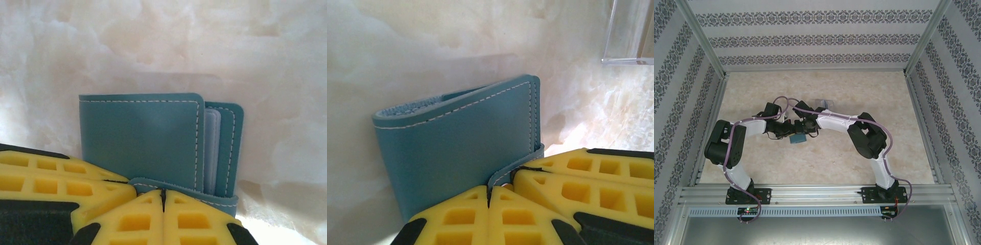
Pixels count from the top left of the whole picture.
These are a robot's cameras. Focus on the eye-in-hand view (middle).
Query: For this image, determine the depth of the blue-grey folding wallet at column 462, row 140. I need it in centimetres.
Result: about 7.9 centimetres
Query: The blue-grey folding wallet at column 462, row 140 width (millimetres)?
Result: about 42 millimetres
